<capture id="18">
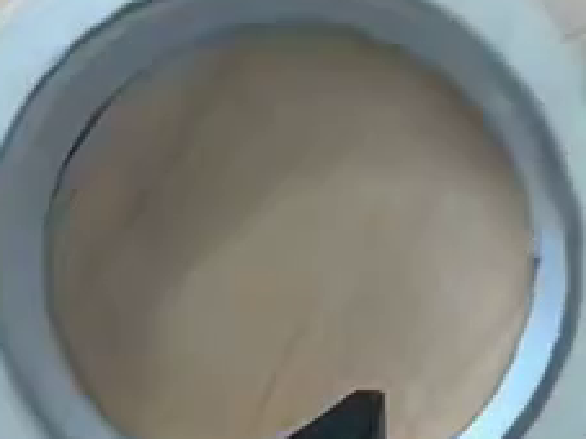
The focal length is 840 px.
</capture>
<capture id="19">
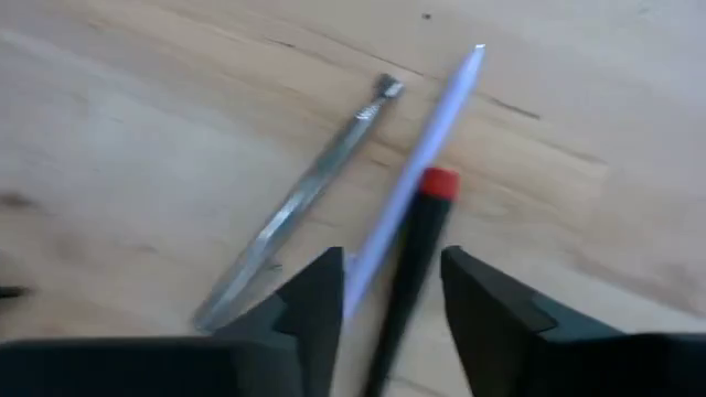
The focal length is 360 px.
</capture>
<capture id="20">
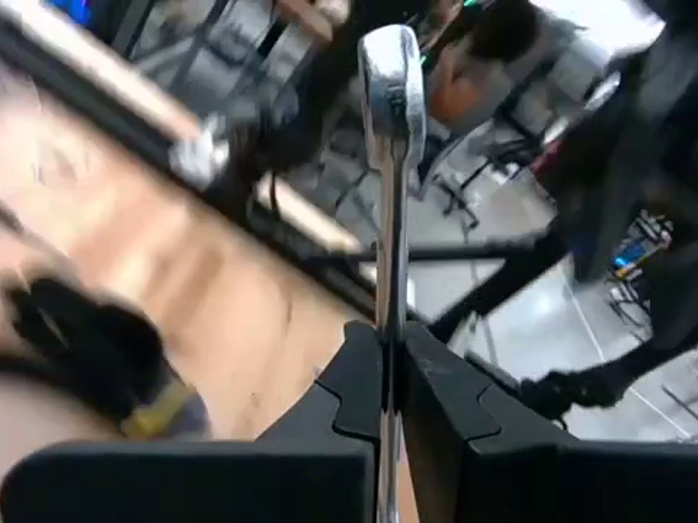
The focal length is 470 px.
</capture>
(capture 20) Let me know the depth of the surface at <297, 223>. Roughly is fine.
70 cm

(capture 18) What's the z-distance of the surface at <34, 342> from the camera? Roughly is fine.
13 cm

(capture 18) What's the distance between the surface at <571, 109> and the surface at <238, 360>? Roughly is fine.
6 cm

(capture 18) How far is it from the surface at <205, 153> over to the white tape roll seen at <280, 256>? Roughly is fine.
2 cm

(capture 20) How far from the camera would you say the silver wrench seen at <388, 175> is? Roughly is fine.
9 cm

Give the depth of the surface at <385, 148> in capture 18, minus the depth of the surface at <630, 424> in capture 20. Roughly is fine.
-328 cm

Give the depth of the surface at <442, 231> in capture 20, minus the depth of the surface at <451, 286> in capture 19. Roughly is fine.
364 cm

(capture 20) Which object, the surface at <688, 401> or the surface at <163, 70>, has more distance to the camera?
The surface at <688, 401>

